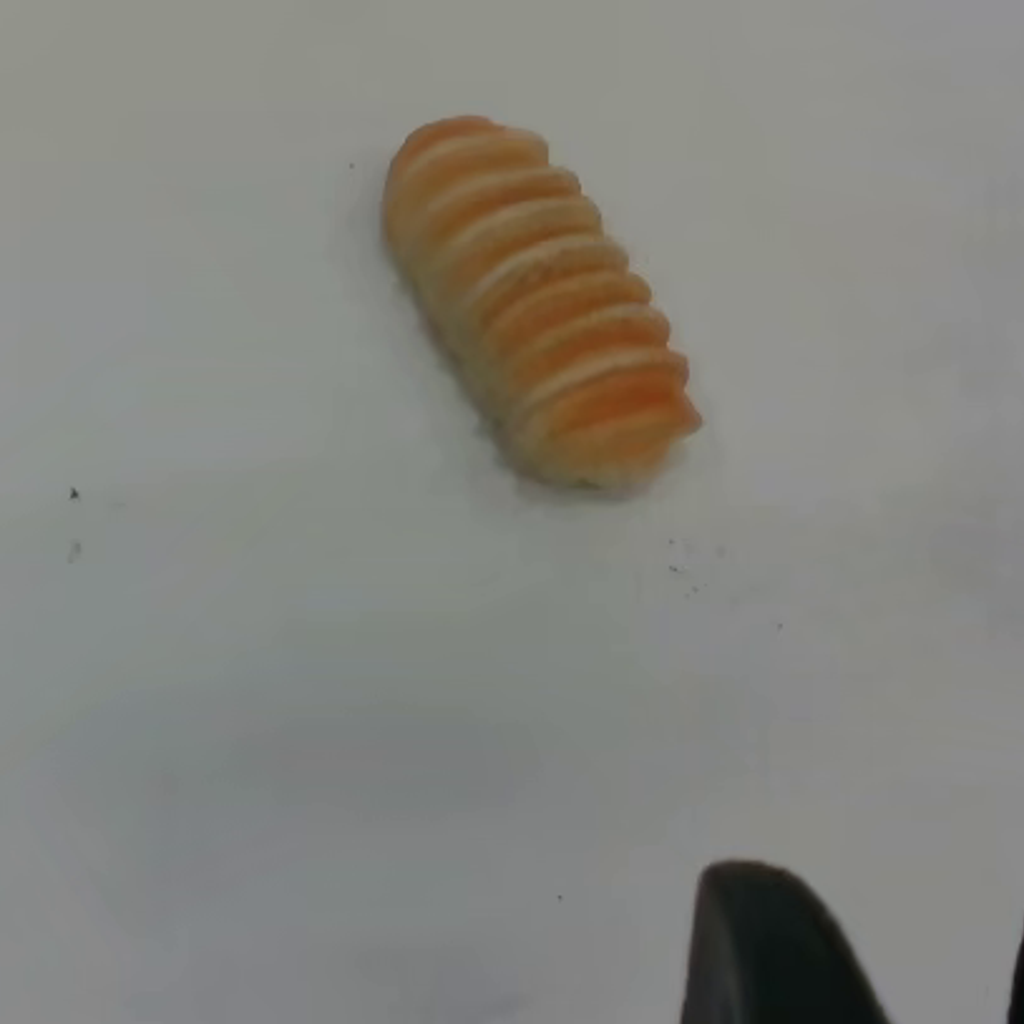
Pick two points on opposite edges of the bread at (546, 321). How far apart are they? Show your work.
True size ≈ 13.7 cm
Edge pixels: (428, 126), (643, 481)
Size in pixels = √((643 - 428)² + (481 - 126)²) = 415 px
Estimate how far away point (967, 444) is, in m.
0.491
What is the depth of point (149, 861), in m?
0.451
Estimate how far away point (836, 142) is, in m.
0.549
